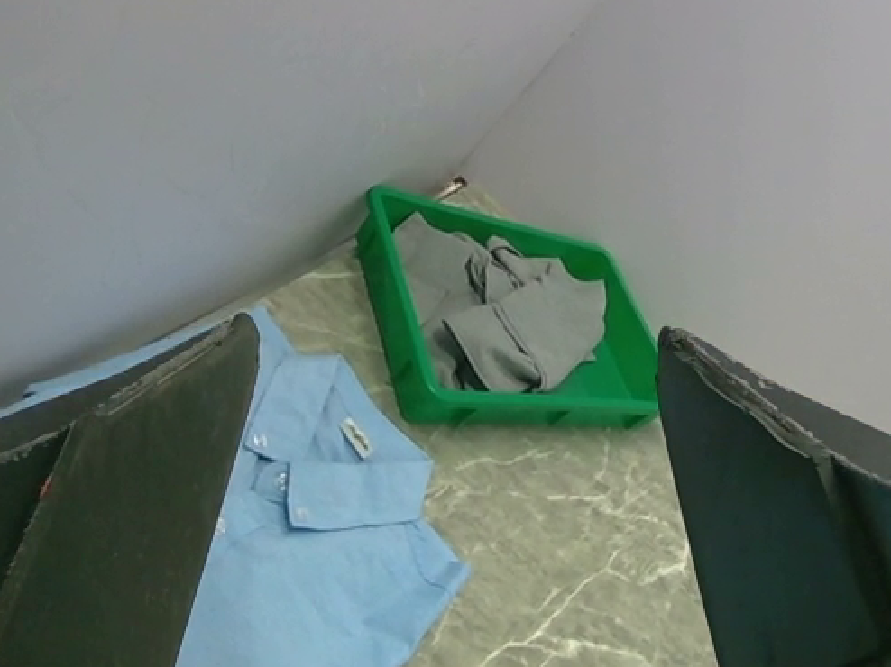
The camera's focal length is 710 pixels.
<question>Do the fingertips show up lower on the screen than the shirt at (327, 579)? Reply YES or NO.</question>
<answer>NO</answer>
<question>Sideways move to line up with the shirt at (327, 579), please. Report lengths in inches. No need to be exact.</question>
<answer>left by 4 inches</answer>
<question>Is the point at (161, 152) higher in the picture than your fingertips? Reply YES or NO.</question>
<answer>YES</answer>
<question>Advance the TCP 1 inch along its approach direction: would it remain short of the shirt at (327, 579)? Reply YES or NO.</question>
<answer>YES</answer>
